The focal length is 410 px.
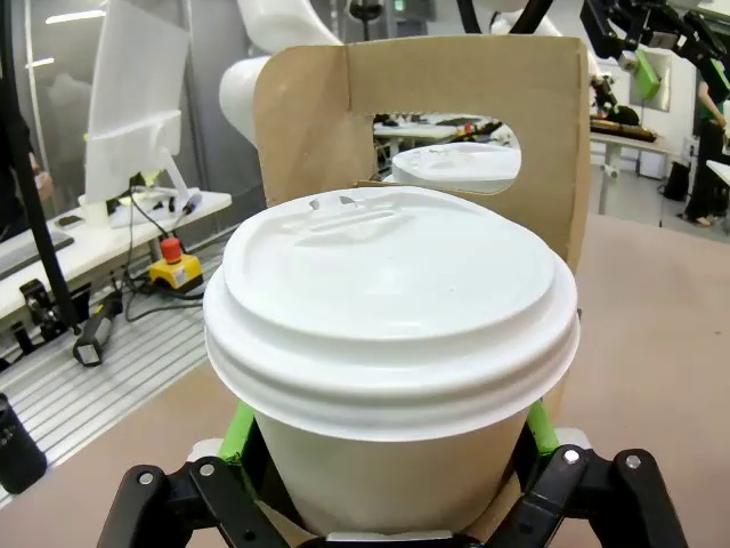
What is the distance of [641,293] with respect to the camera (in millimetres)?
390

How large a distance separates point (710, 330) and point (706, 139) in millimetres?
4278

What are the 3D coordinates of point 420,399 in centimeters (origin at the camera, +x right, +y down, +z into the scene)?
(0.8, 1.8, 6.2)

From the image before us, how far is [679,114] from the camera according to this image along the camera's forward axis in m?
4.22

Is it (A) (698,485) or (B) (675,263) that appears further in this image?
(B) (675,263)

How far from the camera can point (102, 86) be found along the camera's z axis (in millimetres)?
526

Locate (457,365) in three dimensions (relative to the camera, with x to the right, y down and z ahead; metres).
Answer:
(0.015, 0.013, 0.064)

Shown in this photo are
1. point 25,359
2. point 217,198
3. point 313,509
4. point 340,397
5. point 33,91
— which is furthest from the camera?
point 33,91

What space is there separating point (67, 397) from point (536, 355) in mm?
648

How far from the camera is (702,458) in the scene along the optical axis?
195mm

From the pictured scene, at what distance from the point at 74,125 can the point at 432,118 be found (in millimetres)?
2258

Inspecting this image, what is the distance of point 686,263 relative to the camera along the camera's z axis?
44.8 cm

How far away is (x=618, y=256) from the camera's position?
479 millimetres

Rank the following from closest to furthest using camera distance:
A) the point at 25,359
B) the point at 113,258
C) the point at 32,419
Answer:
the point at 32,419 → the point at 25,359 → the point at 113,258

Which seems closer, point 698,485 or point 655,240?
point 698,485

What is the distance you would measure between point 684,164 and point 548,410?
5.37m

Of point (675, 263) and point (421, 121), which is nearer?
point (675, 263)

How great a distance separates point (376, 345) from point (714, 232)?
4.24 meters

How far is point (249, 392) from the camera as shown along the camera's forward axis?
0.231ft

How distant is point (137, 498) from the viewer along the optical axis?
3.03 inches

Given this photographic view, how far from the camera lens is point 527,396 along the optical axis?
6.8cm

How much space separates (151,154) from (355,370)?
907 mm

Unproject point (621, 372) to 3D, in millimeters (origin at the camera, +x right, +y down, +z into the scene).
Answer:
(207, 72, 287)
